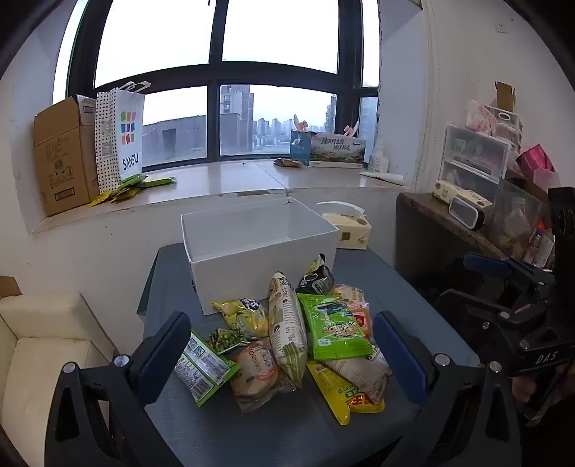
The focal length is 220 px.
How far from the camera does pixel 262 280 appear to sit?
398 millimetres

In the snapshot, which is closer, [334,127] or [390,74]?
[390,74]

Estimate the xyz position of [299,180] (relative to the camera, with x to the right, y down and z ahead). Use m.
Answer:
(0.054, -0.230, 0.715)

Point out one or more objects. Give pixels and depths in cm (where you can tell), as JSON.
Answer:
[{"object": "cardboard box", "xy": [65, 158]}, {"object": "cream sofa", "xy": [47, 352]}, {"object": "paper bag", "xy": [122, 137], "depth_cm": 60.0}, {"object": "empty white box", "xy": [262, 259], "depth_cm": 37.4}, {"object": "bright green seaweed packet", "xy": [334, 327], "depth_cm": 28.2}, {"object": "dark grey table", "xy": [252, 431], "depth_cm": 20.9}]

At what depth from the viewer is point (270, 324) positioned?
0.997ft

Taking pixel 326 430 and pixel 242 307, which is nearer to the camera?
pixel 326 430

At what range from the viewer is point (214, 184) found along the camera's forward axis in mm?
649

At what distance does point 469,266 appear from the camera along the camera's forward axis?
17.0 cm

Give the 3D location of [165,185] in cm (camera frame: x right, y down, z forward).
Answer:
(-39.9, -21.3, 64.8)

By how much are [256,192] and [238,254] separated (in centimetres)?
30.0

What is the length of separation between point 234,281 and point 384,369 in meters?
0.273

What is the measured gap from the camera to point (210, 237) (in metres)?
0.523

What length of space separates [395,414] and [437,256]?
1240mm

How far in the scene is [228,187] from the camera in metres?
0.618

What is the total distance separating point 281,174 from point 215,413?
73.4 cm

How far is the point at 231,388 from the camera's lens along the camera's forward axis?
0.251 metres

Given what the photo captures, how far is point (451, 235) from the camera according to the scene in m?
1.088

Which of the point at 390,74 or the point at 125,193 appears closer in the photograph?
the point at 125,193
